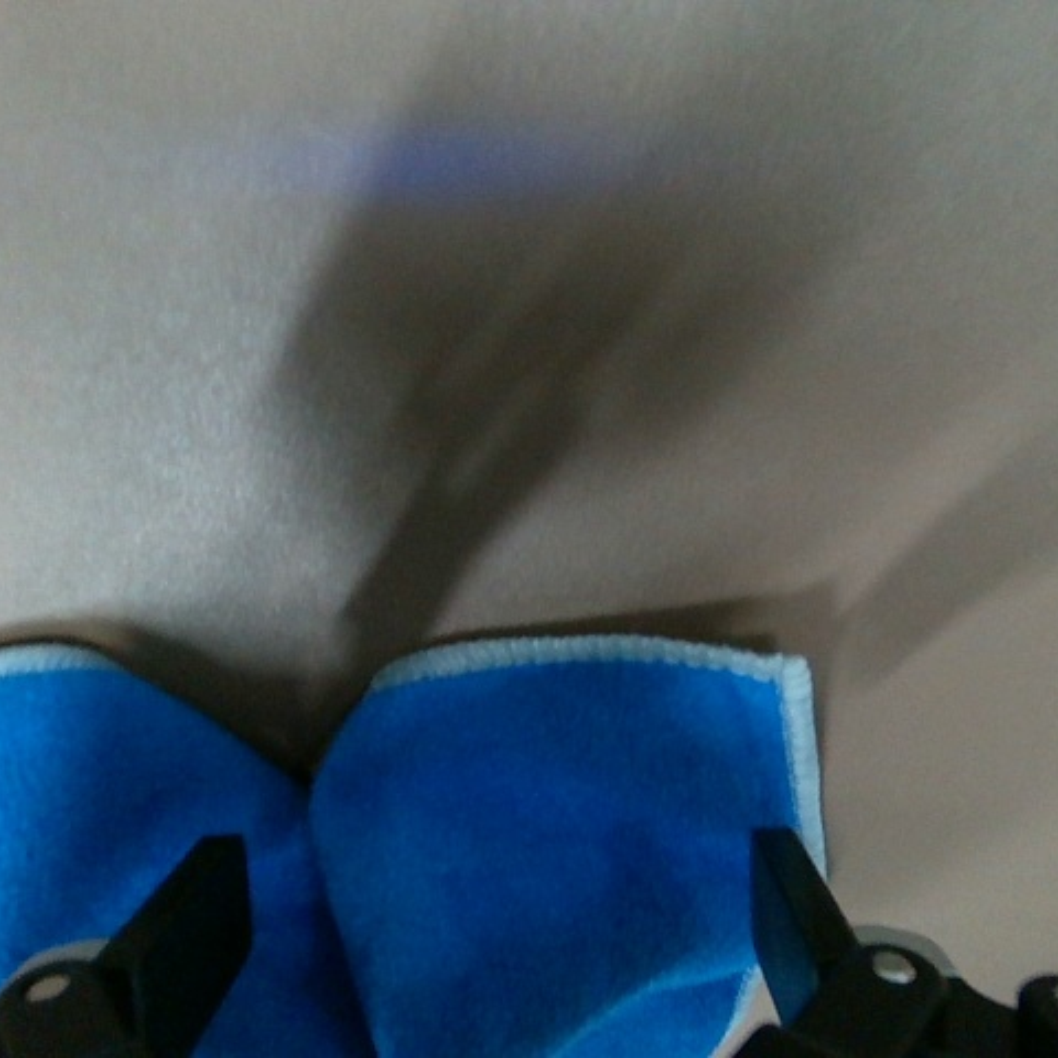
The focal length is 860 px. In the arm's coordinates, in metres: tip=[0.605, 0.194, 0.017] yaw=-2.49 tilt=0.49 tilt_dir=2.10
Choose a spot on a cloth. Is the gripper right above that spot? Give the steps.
Cloth: at (556, 851)
Spot straight below the gripper: (504, 842)
Offset right in the image ≈ 0.010 m
Offset up in the image ≈ 0.001 m
Image right, in the arm's axes = (cos(yaw), sin(yaw)) = (cos(-2.49), sin(-2.49)) = (-0.795, -0.606)
Image up, in the arm's axes = (-sin(yaw), cos(yaw)) = (0.606, -0.795)
Move = offset right × image right + offset up × image up = 0.010 × (-0.795, -0.606) + 0.001 × (0.606, -0.795) = (-0.007, -0.007) m
Target = tip + move = (0.605, 0.194) + (-0.007, -0.007) = (0.598, 0.187) m
Length of the move = √((-0.007)² + (-0.007)²) = 0.010 m
Lined up (within 0.02 m)? 0.010 < 0.02, so yes
